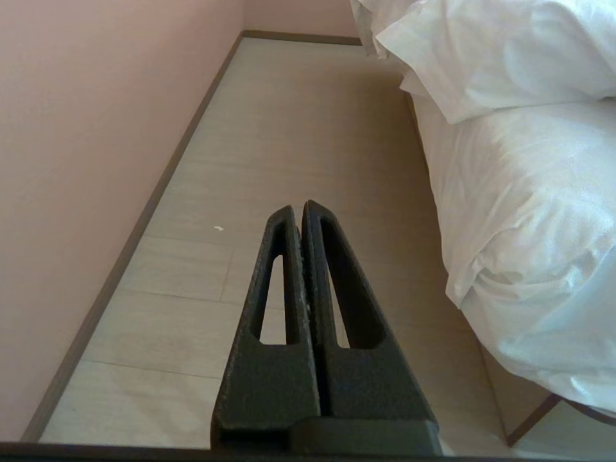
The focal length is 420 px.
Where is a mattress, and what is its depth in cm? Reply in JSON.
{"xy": [551, 174], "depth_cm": 46.5}
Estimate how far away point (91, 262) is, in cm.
87.4
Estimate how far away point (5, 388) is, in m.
0.658
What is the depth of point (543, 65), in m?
0.516
